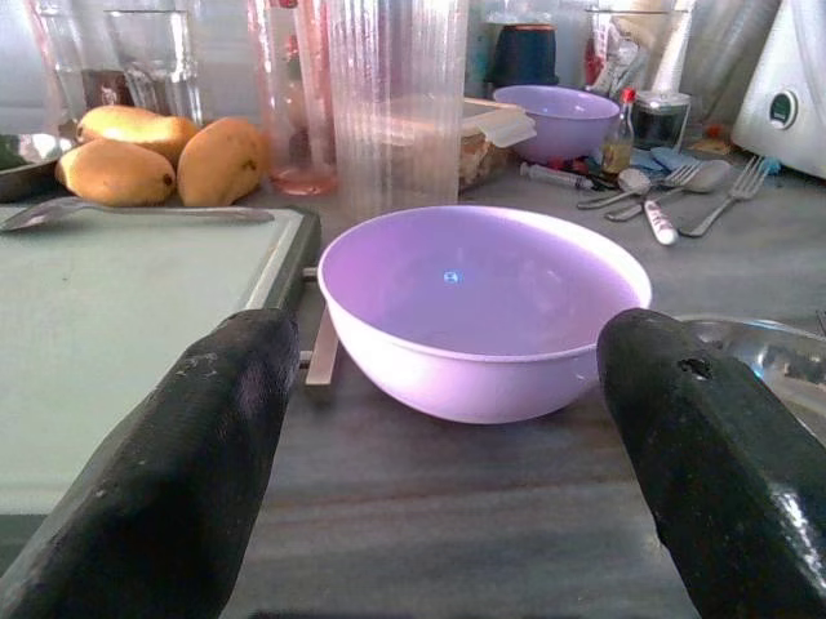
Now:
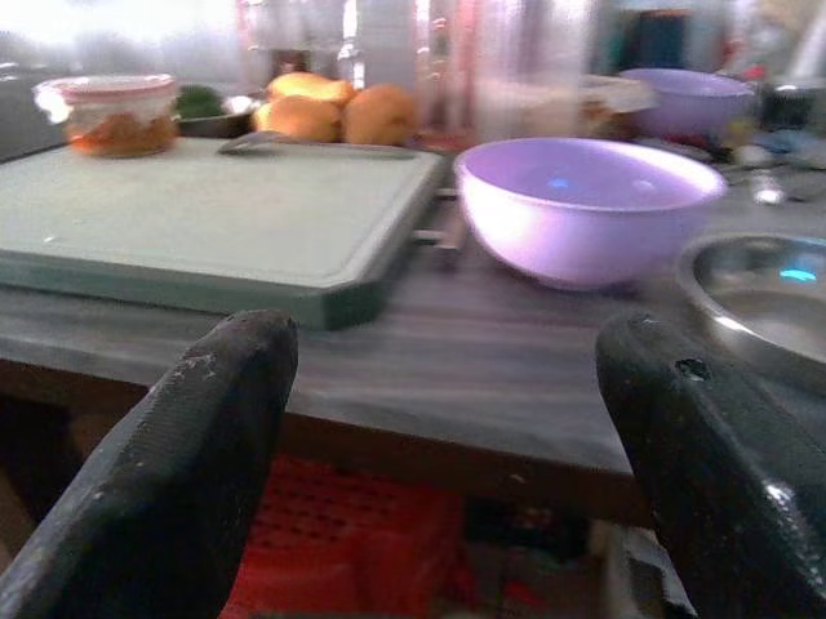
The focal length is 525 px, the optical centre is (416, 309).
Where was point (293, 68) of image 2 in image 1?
[113, 96]
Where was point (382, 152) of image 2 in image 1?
[229, 217]
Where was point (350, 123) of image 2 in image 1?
[185, 176]
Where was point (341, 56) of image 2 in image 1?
[171, 81]
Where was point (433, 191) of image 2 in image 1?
[298, 268]
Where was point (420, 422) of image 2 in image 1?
out of view
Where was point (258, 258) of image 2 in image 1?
[31, 455]
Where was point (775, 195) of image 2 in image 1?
[670, 235]
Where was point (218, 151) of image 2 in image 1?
[4, 229]
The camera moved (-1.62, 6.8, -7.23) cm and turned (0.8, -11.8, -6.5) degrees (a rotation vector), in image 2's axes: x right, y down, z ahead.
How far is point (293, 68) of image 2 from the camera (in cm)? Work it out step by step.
In image 1: (113, 96)
Lens distortion: small
Without the rotation = (113, 96) rotated by (-0.8, 11.8, 6.5) degrees = (267, 98)
Disparity in y = 98 - 68 = 30 px
Pixels from centre = 98 - 309 = -211 px
Depth = (focal length * move down - pixels from centre * move ahead) / disparity = (525 * 6.8 - (-211) * (-7.23)) / 30 = (3570 - 1525.53) / 30 = 2044.47 / 30 = 68.1 cm
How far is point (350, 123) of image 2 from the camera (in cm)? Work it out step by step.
In image 1: (185, 176)
Lens distortion: small
Without the rotation = (185, 176) rotated by (-0.8, 11.8, 6.5) degrees = (320, 174)
Disparity in y = 174 - 123 = 51 px
Pixels from centre = 174 - 309 = -135 px
Depth = (focal length * move down - pixels from centre * move ahead) / disparity = (525 * 6.8 - (-135) * (-7.23)) / 51 = (3570 - 976.05) / 51 = 2593.95 / 51 = 50.9 cm
